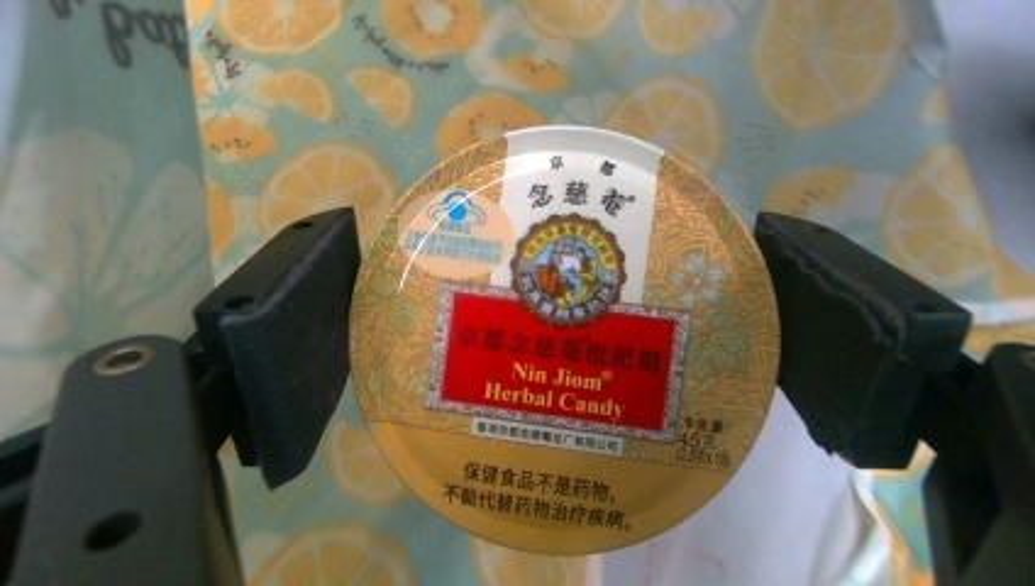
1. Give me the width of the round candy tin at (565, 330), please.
Maybe 6.3 centimetres.
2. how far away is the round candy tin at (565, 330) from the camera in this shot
Its depth is about 7.8 centimetres.
